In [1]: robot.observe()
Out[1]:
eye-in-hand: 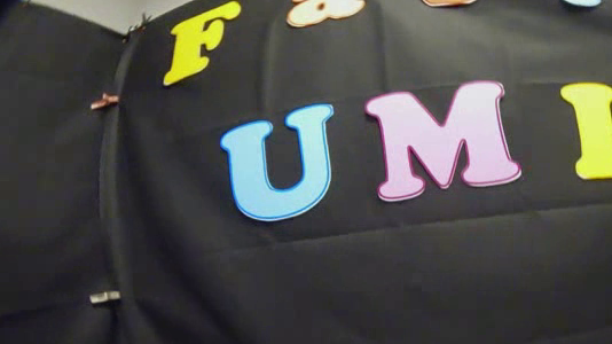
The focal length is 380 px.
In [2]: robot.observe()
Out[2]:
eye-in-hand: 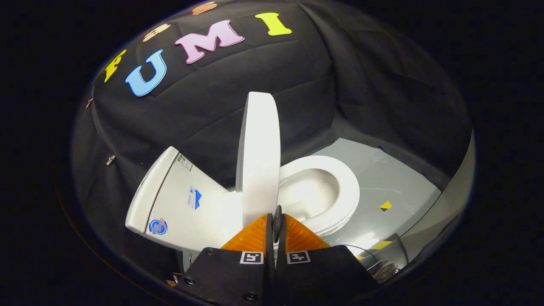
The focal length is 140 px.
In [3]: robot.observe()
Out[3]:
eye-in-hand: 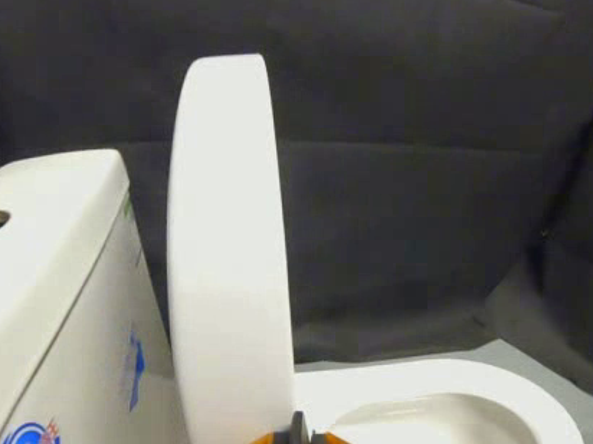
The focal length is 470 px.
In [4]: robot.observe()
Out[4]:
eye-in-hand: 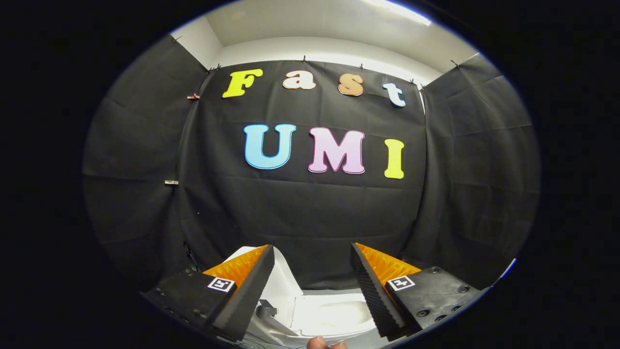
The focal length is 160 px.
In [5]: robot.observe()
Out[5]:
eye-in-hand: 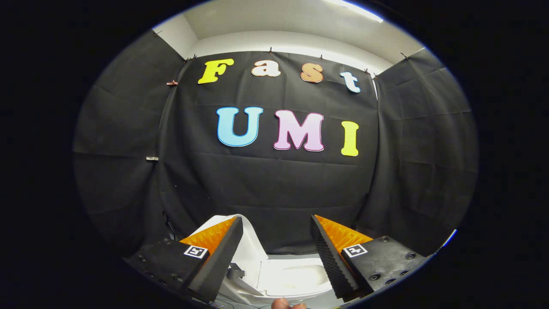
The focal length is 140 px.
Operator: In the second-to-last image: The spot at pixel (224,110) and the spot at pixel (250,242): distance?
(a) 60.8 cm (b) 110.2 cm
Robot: b
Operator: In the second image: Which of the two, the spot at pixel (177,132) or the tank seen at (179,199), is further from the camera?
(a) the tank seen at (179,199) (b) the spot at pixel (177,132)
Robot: b
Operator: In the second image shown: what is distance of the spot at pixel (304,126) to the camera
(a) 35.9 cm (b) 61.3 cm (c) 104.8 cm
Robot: c
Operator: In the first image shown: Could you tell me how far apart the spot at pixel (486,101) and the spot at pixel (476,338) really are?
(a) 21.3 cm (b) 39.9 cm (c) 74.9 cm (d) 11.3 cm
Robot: c
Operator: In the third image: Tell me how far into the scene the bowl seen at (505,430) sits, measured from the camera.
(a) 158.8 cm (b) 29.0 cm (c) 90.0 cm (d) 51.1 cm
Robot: d
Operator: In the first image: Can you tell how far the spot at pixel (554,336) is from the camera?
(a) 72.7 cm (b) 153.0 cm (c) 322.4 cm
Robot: a
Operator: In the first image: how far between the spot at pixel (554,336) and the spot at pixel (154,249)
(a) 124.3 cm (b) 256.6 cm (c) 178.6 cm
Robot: a
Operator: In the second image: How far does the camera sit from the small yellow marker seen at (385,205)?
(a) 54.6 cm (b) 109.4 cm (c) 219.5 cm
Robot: a
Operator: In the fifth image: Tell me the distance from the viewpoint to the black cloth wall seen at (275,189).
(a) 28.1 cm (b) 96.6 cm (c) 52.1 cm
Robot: b
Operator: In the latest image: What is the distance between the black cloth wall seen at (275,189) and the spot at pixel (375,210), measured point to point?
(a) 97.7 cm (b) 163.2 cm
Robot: a
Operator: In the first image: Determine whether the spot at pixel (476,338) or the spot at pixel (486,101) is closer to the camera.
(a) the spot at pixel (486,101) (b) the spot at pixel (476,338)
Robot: b
